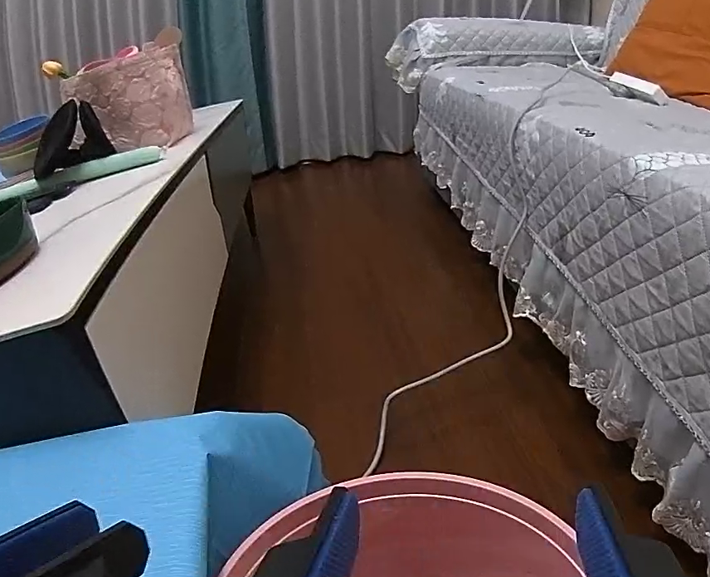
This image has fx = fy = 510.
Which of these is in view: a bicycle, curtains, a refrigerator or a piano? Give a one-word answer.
Curtains
Quick sanity check: pixel (412, 304) more than 2.5 m out from the camera?
no
Which is further off, pixel (107, 513) or pixel (191, 32)? Tell me briefly.
Farther: pixel (191, 32)
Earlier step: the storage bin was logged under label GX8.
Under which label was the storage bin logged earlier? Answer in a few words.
Label GX8
Tell me the distance from the viewpoint to pixel (341, 442). I need it in meters. Tell me briefly.
Somewhere near 0.737 m.
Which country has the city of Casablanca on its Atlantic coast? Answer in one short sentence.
Casablanca is in Morocco.
Compare the depth of the blue table at (52, 487) and pixel (180, 82). Which is farther? Answer in a sentence.
I'd go with pixel (180, 82).
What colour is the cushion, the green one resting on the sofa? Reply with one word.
Orange
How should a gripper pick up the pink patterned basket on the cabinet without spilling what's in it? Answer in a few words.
Grip gently, keep it upright
